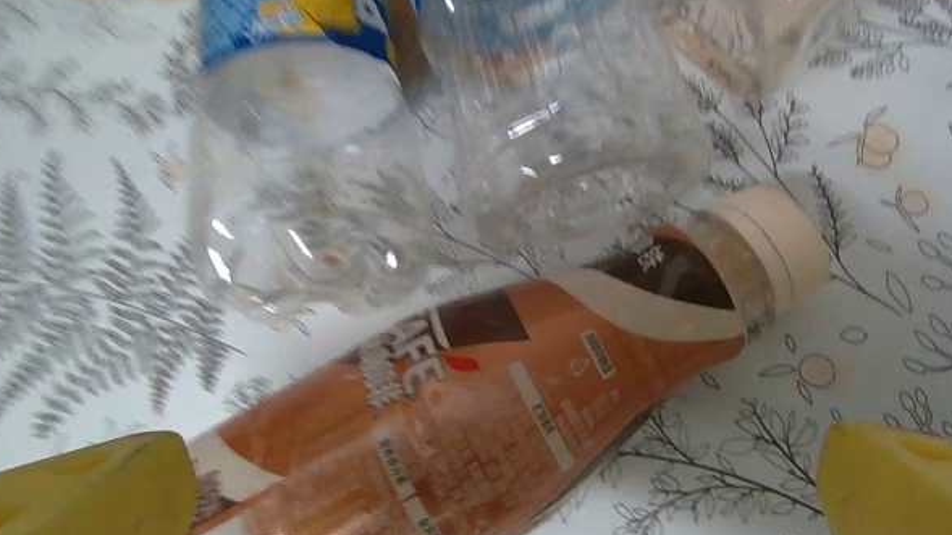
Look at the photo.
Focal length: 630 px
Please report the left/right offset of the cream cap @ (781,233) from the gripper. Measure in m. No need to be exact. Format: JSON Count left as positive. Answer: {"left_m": -0.07}
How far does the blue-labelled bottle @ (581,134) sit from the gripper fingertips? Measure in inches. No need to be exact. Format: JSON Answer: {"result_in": 3}
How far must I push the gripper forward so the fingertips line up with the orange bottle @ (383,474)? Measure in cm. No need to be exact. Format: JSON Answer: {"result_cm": 2}
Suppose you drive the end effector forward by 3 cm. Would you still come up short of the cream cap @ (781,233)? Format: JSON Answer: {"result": true}
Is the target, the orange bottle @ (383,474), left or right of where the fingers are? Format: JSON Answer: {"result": "left"}
